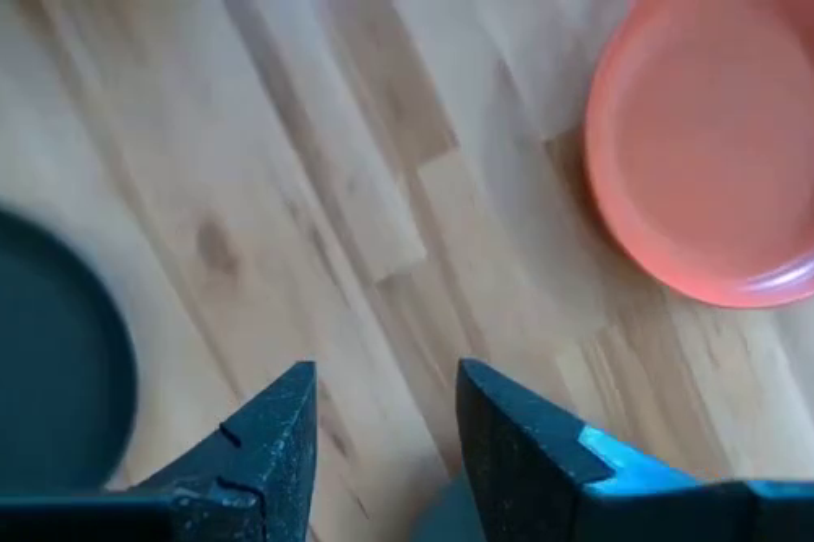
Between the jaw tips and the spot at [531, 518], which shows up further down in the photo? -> the spot at [531, 518]
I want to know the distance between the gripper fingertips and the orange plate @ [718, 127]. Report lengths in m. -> around 0.318m
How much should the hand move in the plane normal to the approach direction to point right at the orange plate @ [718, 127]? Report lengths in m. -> right 0.214m, then up 0.039m
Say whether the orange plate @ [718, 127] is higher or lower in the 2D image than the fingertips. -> higher
